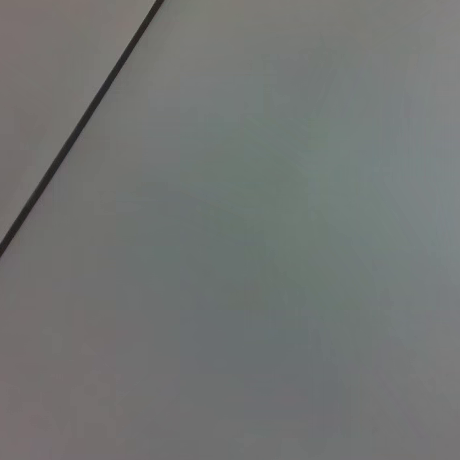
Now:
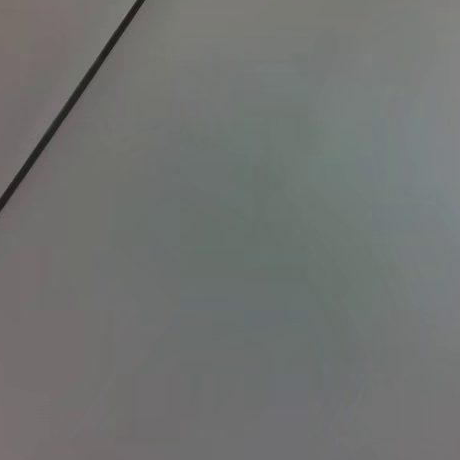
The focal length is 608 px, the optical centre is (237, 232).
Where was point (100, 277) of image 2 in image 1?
[85, 355]
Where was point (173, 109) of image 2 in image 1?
[154, 176]
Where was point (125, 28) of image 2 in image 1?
[102, 97]
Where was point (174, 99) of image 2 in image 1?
[155, 165]
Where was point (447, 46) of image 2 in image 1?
[425, 97]
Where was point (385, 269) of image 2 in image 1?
[379, 326]
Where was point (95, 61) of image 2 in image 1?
[72, 132]
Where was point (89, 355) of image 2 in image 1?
[76, 440]
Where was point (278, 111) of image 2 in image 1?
[261, 171]
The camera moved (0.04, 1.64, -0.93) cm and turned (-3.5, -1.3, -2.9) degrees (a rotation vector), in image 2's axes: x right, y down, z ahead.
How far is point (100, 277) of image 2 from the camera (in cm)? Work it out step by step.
Match in image 1: (85, 355)
Lens distortion: small
With the camera's turn undone = (85, 355) rotated by (3.5, 1.3, 2.9) degrees = (96, 309)
Parallax in y = 309 − 277 = 32 px
Pixels from centre = 309 − 232 = 77 px
Depth = (focal length × move down − pixels from centre × move ahead) ÷ parallax = (608 × 1.64 − 77 × (-0.93)) ÷ 32 = (997.12 − (-71.61)) ÷ 32 = 1068.73 ÷ 32 = 33.4 cm
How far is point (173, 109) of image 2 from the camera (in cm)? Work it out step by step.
Match in image 1: (154, 176)
Lens distortion: small
With the camera's turn undone = (154, 176) rotated by (3.5, 1.3, 2.9) degrees = (171, 135)
Parallax in y = 135 − 109 = 26 px
Pixels from centre = 135 − 232 = -97 px
Depth = (focal length × move down − pixels from centre × move ahead) ÷ parallax = (608 × 1.64 − (-97) × (-0.93)) ÷ 26 = (997.12 − 90.21) ÷ 26 = 906.91 ÷ 26 = 34.9 cm
